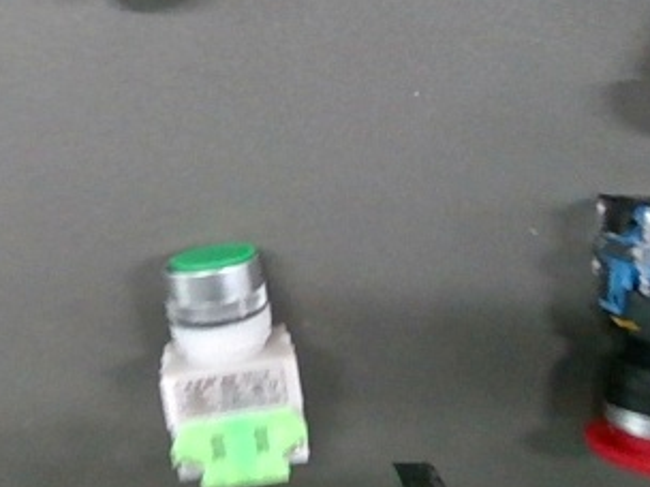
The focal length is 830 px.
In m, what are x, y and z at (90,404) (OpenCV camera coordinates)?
(-0.070, 0.048, 0.244)

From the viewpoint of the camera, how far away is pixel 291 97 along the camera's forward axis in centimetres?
23.5

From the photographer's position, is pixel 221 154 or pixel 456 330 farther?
pixel 456 330

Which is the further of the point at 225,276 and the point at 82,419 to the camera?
the point at 82,419

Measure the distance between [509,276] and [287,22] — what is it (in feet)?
0.33

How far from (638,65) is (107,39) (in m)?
0.15

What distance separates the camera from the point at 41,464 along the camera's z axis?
0.24 m

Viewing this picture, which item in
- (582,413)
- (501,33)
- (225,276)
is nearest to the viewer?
(225,276)

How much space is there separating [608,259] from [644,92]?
0.162 feet

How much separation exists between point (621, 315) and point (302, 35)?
0.382 ft

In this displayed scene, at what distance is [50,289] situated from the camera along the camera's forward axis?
0.23 m

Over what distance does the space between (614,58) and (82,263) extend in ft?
0.54

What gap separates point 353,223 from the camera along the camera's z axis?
0.804 ft

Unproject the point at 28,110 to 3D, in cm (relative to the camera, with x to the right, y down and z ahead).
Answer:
(-8.3, -3.8, 22.3)

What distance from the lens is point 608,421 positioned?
25.2 cm

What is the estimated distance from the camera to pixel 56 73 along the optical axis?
0.731 feet

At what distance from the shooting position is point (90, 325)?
23.9 cm

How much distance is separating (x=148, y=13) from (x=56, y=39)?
0.03 metres

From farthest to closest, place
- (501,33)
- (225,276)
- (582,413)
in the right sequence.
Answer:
(582,413) → (501,33) → (225,276)

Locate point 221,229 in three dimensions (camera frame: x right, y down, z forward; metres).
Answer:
(-0.031, -0.004, 0.239)

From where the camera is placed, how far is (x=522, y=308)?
0.848ft

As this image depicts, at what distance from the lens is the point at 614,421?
0.814 feet
